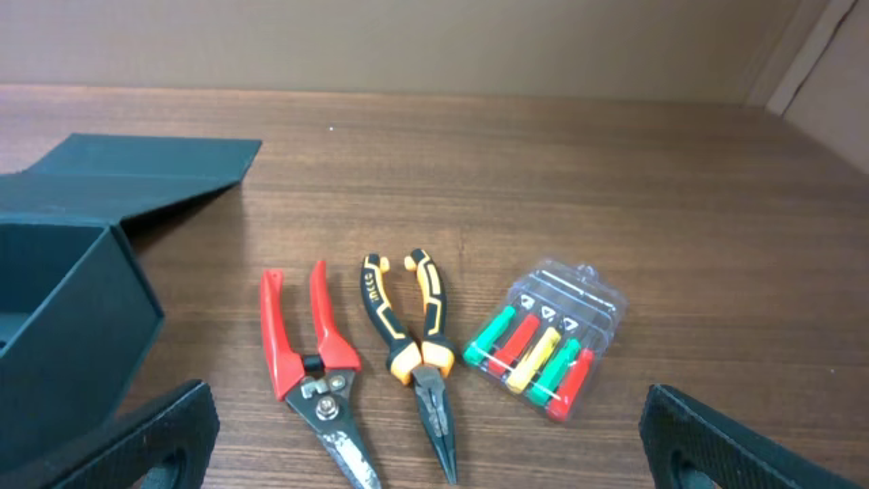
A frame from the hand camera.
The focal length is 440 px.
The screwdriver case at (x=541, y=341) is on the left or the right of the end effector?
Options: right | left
right
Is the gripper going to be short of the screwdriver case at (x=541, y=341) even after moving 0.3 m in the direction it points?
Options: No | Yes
No
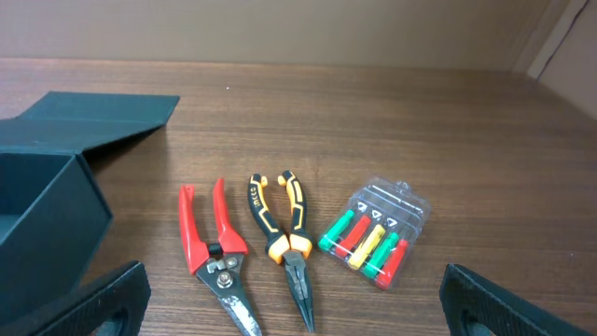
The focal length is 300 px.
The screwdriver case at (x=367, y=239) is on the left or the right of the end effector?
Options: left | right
right
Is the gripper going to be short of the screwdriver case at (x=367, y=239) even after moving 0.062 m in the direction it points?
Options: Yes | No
Yes
